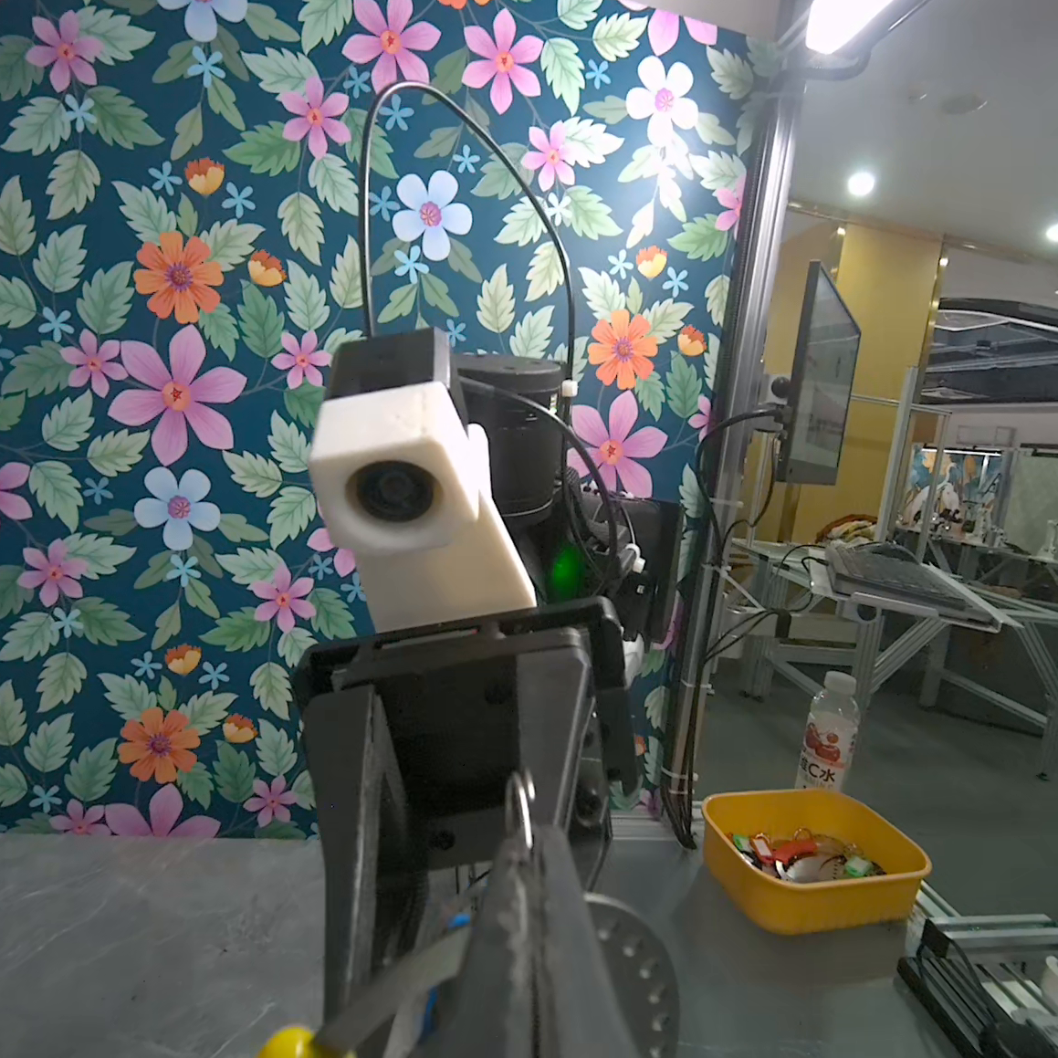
If I add a logo on one half, which half keeps it off the yellow bin at (788, 907), left or right?
Answer: left
Which side of centre, right or left, is the only one the bottle at (831, 732) is absent from?
Answer: left
To move the yellow bin at (788, 907) closer to the middle of the picture, which way would it have to go, right or left?
Answer: left
